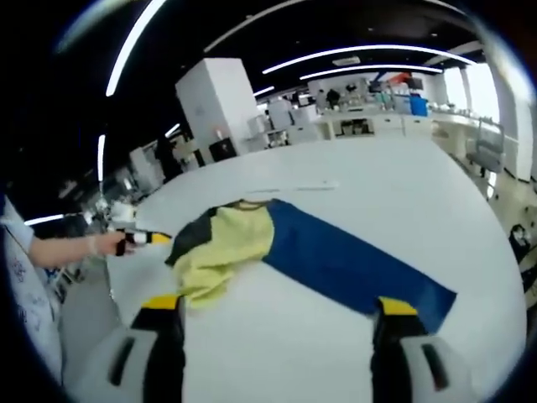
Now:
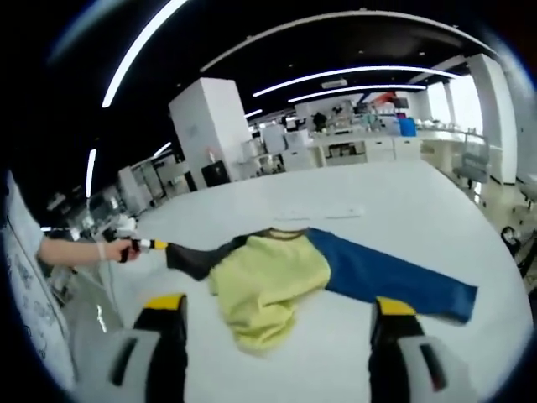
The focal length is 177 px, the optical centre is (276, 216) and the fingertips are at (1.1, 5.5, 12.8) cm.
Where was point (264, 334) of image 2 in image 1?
[194, 295]
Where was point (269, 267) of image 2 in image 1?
[224, 235]
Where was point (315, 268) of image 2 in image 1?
[261, 238]
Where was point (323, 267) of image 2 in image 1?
[268, 238]
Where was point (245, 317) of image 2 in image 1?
[183, 277]
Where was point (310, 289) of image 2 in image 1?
[248, 257]
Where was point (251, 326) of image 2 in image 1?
[184, 285]
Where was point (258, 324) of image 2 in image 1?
[190, 284]
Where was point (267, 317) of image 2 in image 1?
[198, 279]
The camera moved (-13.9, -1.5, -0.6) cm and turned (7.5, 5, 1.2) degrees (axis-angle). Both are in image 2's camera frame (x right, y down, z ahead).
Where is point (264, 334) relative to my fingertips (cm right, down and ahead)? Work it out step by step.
Match in image 1: (194, 295)
Lens distortion: too large to triangulate
Depth by eye ≈ 23.0 cm
Right of the camera ≈ -1.9 cm
Down from the camera ≈ 18.4 cm
Offset = (right, down, depth) - fingertips = (-1.9, 18.4, 23.0) - (1.1, 5.5, 12.8) = (-3.0, 12.9, 10.2) cm
Would closing now pinch that exact spot? no
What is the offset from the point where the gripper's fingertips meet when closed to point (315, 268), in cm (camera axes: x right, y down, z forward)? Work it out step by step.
Match in image 1: (261, 238)
Lens distortion: small
Corrected for the turn = (261, 238) rotated by (-7.5, -5, -1.2) degrees = (245, 263)
Disparity in x = 245 - 315 = -70 px
Pixels from centre = 245 - 276 = -31 px
Depth = (focal length * move right - pixels from centre * move ahead) / disparity = (177 * (-13.9) - (-31) * (-0.6)) / (-70) = (-2460.3 - 18.6) / (-70) = -2478.9 / (-70) = 35.4 cm
Right of the camera ≈ 8.2 cm
Down from the camera ≈ 10.8 cm
Offset = (right, down, depth) - fingertips = (8.2, 10.8, 35.4) - (1.1, 5.5, 12.8) = (7.1, 5.3, 22.6) cm
Would closing now pinch that exact spot? no
